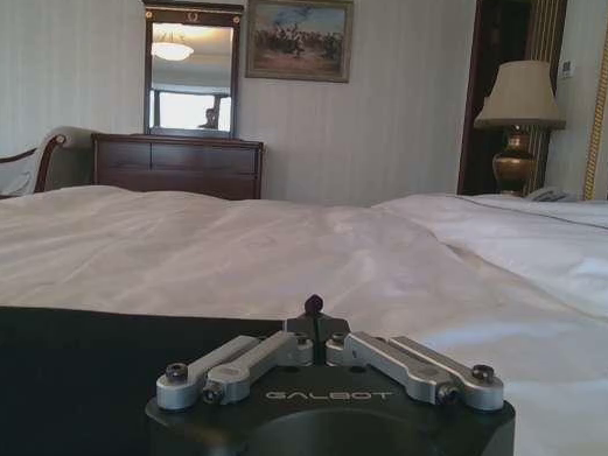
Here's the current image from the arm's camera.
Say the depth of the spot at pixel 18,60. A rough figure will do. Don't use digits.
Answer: three hundred thirty-five centimetres
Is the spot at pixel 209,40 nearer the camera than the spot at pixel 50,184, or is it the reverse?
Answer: the spot at pixel 50,184
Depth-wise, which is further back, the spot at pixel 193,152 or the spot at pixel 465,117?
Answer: the spot at pixel 465,117
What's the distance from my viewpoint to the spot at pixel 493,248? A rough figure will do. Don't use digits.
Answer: eighty-one centimetres
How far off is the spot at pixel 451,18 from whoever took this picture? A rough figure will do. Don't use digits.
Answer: three hundred fifty-one centimetres
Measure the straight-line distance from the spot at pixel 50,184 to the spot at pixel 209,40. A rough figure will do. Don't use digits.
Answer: one hundred fifty-five centimetres
